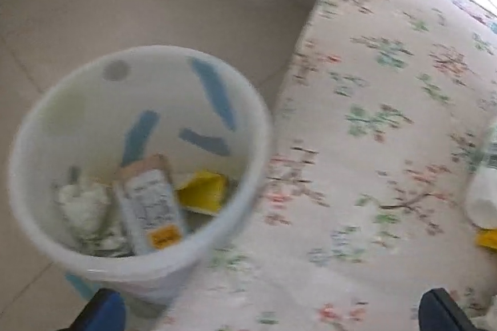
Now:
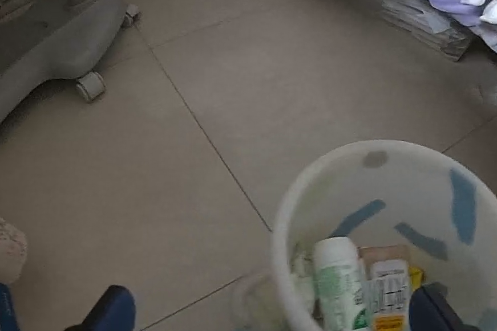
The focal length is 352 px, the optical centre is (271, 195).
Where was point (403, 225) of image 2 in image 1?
[185, 131]
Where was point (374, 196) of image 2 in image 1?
[140, 108]
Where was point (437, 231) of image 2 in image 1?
[213, 128]
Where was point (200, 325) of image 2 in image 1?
[63, 279]
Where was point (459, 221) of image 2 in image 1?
[221, 110]
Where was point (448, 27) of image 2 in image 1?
out of view
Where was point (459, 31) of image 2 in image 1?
out of view
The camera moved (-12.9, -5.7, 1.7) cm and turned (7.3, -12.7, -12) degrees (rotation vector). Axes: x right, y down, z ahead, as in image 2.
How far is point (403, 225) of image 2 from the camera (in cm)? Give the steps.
Same point in image 1: (185, 131)
Lens distortion: too large to triangulate
Depth by eye ≈ 33.2 cm
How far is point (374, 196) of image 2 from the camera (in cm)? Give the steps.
Same point in image 1: (140, 108)
Lens distortion: too large to triangulate
Depth by eye ≈ 31.1 cm
